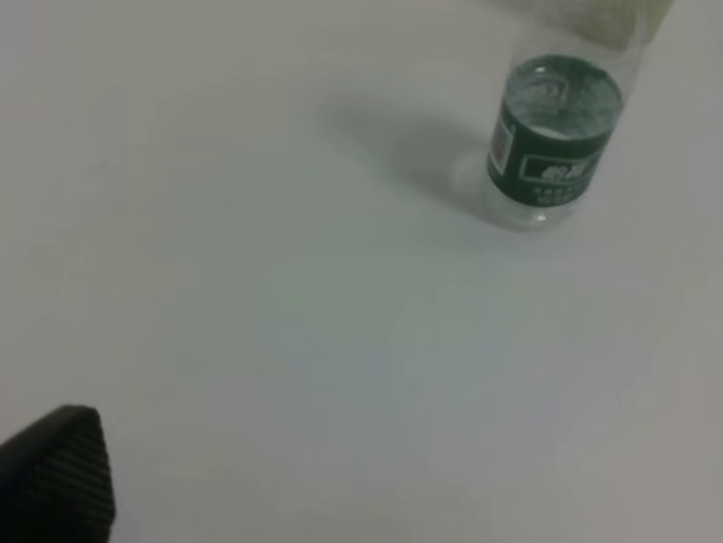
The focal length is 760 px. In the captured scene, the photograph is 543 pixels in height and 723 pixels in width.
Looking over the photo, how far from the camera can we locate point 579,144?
1.111 feet

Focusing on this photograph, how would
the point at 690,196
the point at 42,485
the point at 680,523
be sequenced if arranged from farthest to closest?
the point at 690,196 → the point at 680,523 → the point at 42,485

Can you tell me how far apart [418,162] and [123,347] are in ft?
0.614

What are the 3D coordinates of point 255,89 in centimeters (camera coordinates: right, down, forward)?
(-6.3, -10.8, 45.8)

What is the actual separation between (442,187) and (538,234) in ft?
0.189

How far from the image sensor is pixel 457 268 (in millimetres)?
384

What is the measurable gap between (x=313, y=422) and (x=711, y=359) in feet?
0.618

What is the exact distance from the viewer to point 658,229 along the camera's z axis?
0.407 m

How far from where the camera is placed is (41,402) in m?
0.326

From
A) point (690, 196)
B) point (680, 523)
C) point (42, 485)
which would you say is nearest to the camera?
point (42, 485)

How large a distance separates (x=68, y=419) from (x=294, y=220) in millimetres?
287

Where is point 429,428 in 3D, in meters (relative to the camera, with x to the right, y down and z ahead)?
(0.029, 0.068, 0.329)

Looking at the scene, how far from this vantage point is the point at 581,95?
1.060 ft

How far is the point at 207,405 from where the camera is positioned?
0.330 metres

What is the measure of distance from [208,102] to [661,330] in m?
0.277

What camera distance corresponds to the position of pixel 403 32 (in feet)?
1.637

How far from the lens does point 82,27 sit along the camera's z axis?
1.587 feet

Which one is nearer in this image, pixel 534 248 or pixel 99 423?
pixel 99 423

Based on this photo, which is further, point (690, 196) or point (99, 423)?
point (690, 196)

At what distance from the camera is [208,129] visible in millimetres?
435

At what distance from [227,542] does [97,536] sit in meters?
0.185

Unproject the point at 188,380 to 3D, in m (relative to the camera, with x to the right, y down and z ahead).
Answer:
(-0.076, 0.048, 0.337)
